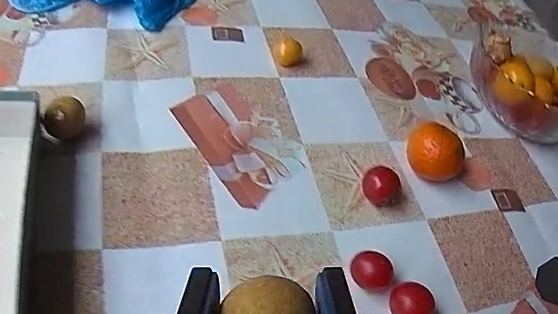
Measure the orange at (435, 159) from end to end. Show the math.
True size ≈ 3.7 cm
Opposite edges: (435, 122), (435, 181)
Apparent size = 181 − 122 = 59 px
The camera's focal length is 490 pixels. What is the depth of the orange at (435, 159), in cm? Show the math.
Depth = focal length × true size / apparent size = 490 × 3.7 / 59 = 30.7 cm
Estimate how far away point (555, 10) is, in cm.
196.8
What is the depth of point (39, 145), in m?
0.252
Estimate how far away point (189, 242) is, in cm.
25.1
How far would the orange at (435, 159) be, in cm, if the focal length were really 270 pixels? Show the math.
Depth = focal length × true size / apparent size = 270 × 3.7 / 59 = 16.9 cm
